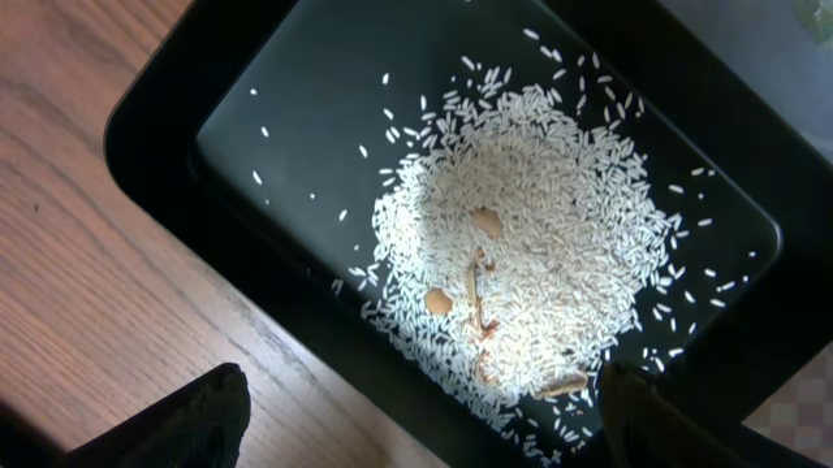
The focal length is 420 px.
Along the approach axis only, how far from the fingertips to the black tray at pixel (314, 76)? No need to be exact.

14 centimetres

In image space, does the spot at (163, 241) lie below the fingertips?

no

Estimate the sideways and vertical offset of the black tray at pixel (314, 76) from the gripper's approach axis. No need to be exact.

left: 5 centimetres and up: 5 centimetres

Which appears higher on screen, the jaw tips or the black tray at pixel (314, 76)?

the black tray at pixel (314, 76)

